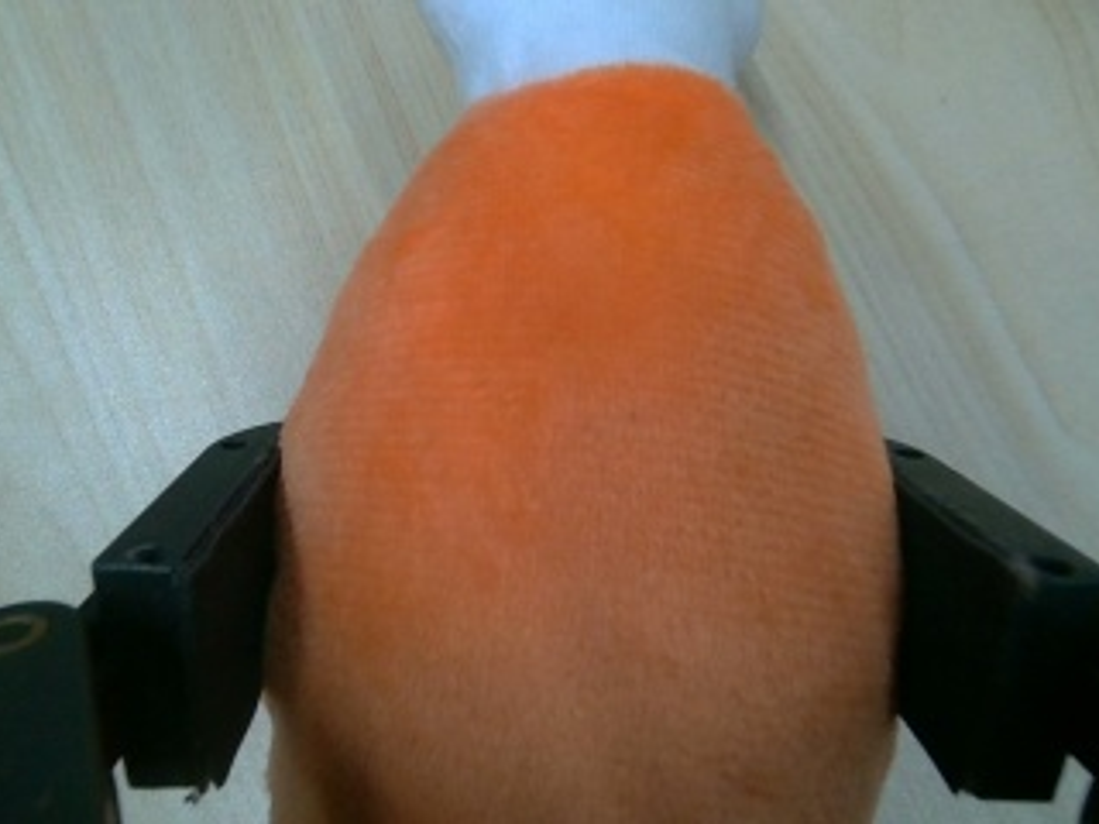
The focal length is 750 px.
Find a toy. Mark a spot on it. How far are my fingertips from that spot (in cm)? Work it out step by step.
Where the fingertips would meet: at (542, 455), depth: about 11.2 cm
Toy: at (588, 448), depth: about 6.8 cm
Ahead = object depth - fingertip depth = 6.8 - 11.2 = -4.4 cm
Right of the fingertips: about 0.1 cm
Down from the fingertips: about -0.3 cm
Straight-line distance = sqrt(ahead^2 + right^2 + down^2) = sqrt((-4.4)^2 + 0.1^2 + (-0.3)^2) = 4.4 cm
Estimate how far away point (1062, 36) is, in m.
0.135
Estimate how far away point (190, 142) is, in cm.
13.1
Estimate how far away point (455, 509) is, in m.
0.068
